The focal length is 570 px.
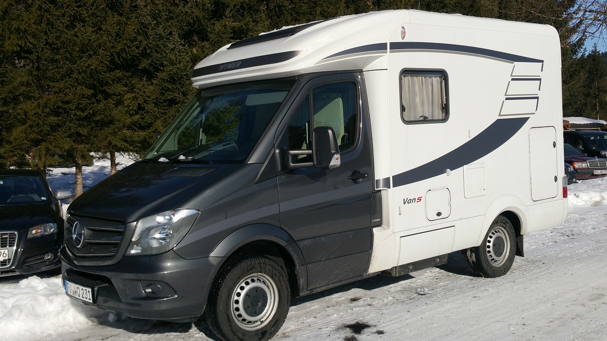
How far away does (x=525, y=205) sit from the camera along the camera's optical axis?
741 centimetres

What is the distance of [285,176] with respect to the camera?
5.14m

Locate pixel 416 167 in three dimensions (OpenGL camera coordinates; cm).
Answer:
(124, 3, -618)

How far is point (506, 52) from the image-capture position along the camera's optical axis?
7.14 meters

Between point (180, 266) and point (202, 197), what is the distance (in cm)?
59

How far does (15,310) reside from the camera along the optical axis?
17.6ft

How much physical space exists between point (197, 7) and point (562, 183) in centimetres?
956

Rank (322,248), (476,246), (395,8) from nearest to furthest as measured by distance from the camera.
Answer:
1. (322,248)
2. (476,246)
3. (395,8)

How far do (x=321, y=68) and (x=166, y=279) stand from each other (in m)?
2.50

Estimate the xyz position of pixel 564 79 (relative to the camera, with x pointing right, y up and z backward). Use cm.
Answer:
(1613, 561, -3494)

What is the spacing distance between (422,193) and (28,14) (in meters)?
8.80

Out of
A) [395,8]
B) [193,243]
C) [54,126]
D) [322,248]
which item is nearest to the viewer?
[193,243]

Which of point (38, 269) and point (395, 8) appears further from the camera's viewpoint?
point (395, 8)

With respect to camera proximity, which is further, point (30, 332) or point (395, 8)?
point (395, 8)

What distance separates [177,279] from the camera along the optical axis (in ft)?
14.8

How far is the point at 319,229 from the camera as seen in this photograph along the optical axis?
17.7 ft

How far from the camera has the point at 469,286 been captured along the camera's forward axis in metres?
6.96

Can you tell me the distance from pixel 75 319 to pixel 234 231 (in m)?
2.03

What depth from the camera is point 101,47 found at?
11.6 m

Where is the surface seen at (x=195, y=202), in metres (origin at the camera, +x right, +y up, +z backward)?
(-0.88, -0.26, -4.62)

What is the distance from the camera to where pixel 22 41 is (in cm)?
1110

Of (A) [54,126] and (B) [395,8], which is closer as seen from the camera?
(A) [54,126]

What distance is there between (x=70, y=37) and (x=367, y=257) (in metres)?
8.36
